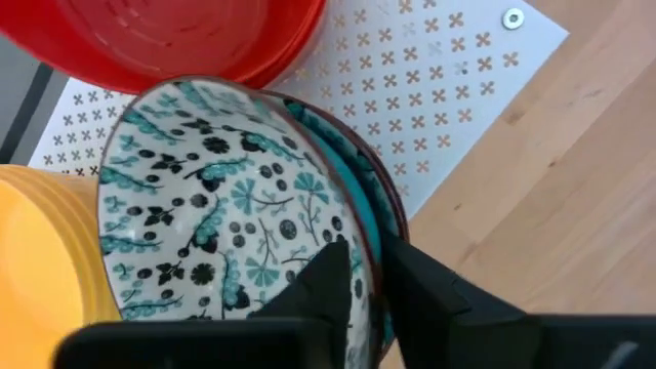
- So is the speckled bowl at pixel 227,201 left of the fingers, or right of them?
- Left.
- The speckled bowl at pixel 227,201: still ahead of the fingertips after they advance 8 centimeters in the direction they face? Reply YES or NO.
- NO
